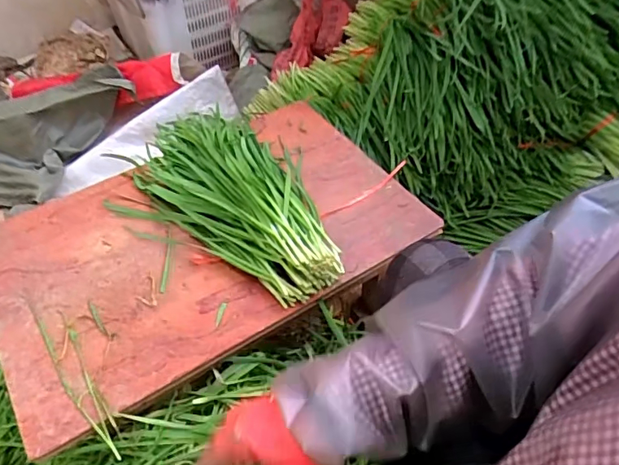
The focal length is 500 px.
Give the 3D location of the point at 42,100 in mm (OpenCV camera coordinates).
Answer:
(-720, -355, 1341)

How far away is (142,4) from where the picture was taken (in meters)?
1.433

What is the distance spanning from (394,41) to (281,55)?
0.555 meters

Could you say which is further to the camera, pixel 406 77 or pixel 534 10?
pixel 406 77

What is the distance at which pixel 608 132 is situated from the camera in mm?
953

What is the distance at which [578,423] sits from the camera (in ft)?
0.904

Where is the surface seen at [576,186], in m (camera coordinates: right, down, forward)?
(0.513, -0.088, 0.985)

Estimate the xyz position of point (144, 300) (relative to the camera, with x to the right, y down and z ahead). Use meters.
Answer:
(-0.219, 0.090, 0.653)

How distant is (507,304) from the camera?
1.281 ft

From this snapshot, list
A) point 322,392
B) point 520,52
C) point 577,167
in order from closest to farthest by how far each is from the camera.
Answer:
point 322,392
point 520,52
point 577,167

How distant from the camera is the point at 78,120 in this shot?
144.8cm

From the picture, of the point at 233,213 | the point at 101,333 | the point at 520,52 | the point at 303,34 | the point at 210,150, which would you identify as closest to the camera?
the point at 101,333

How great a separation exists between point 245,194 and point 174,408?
296mm

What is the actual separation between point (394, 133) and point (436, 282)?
587 millimetres

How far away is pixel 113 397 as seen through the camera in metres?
0.560

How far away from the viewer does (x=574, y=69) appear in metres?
0.880

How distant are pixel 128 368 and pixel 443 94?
0.701m

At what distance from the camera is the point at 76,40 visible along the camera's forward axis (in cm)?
187.0

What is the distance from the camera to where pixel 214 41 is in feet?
5.349

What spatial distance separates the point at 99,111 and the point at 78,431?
114.4cm

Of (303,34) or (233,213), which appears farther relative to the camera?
(303,34)

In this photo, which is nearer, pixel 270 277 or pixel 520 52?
pixel 270 277

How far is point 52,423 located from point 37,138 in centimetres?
104.3
